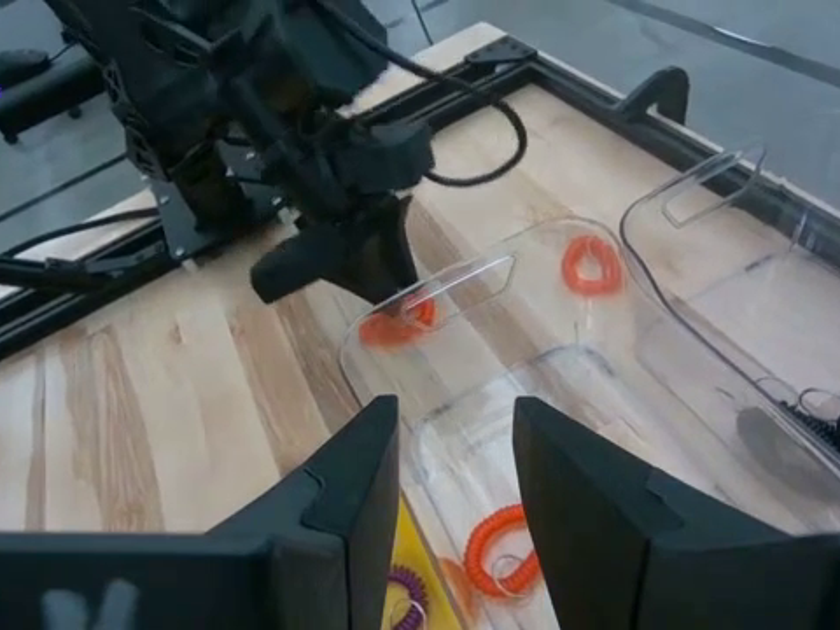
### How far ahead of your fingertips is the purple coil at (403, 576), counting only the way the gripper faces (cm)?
15.5cm.

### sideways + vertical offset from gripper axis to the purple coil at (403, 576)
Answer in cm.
Move 1.1cm left and 19.5cm down.

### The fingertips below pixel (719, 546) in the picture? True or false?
False.

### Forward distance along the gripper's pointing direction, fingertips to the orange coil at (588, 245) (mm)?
348mm forward.

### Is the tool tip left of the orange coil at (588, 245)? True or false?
True

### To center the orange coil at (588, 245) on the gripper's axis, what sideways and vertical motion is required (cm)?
It's 13.6cm right and 4.8cm down in the gripper's frame.

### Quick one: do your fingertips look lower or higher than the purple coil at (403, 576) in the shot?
The fingertips are higher in the shot.

